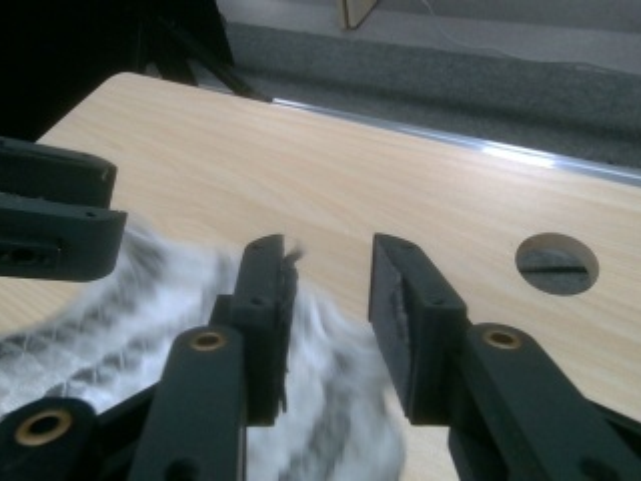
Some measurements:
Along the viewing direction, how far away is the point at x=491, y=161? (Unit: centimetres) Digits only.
36.4
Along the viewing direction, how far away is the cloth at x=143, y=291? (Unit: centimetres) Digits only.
33.8
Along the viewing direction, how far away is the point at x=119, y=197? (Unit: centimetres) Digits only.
41.5
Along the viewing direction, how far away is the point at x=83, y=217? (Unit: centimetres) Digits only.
10.2
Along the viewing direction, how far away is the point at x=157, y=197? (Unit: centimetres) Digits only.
40.6
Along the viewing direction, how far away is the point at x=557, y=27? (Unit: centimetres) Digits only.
144.9
